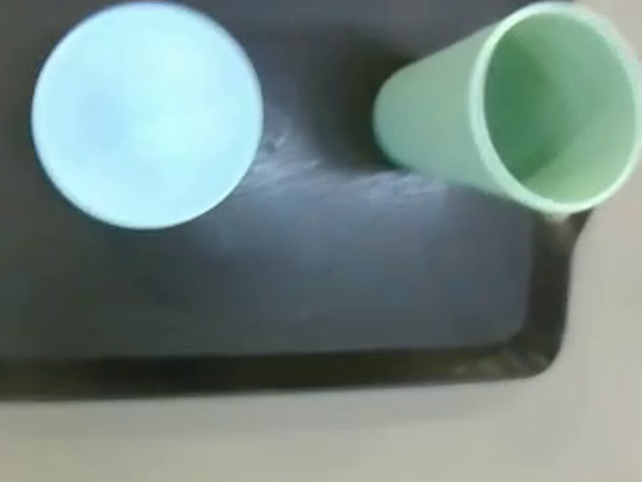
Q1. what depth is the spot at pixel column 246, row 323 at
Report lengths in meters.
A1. 0.455 m

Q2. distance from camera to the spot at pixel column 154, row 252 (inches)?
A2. 16.8 in

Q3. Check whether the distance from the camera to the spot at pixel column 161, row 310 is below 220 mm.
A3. No

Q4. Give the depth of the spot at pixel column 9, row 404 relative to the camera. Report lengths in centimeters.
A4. 41.0 cm

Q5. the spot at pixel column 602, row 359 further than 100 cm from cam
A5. No

